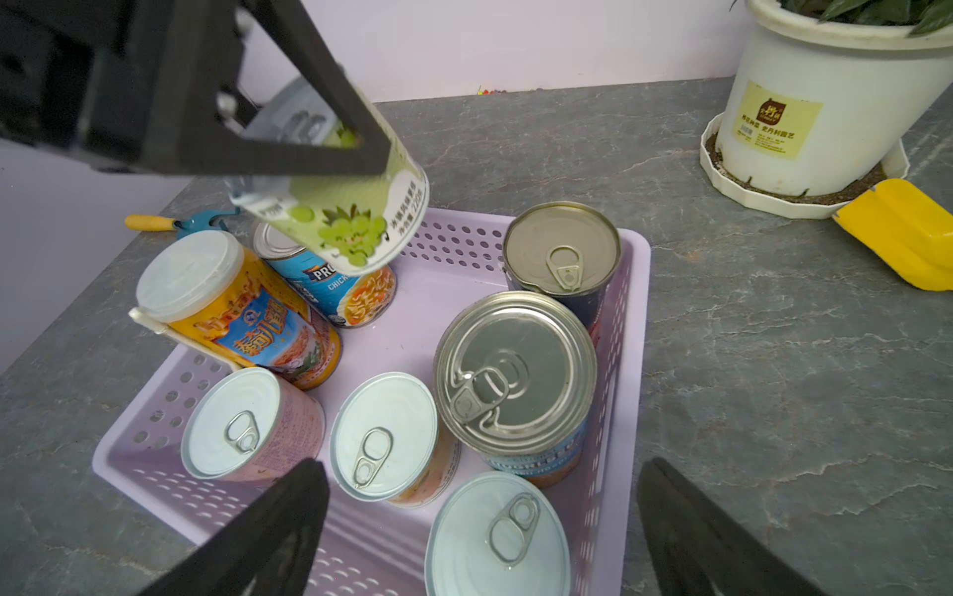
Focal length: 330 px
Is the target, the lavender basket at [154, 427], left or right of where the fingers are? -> Left
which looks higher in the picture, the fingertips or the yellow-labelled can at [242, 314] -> The yellow-labelled can at [242, 314]
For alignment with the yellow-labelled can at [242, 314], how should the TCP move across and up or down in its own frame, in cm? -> Left 16.8 cm, down 3.2 cm
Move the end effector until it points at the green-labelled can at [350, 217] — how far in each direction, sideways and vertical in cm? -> Left 5.5 cm, up 5.1 cm
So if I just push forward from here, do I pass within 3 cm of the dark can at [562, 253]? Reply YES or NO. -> NO
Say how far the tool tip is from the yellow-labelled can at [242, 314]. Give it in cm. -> 22.1 cm
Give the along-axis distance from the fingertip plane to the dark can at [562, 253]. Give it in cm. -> 13.8 cm
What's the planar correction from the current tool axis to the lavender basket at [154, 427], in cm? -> Left 25.5 cm, down 11.8 cm
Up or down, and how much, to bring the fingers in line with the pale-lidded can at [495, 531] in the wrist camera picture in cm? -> Down 10.1 cm
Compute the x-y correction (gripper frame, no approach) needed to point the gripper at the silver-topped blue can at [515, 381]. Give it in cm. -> Right 1.8 cm, down 2.9 cm
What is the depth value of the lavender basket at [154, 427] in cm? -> 26.0 cm
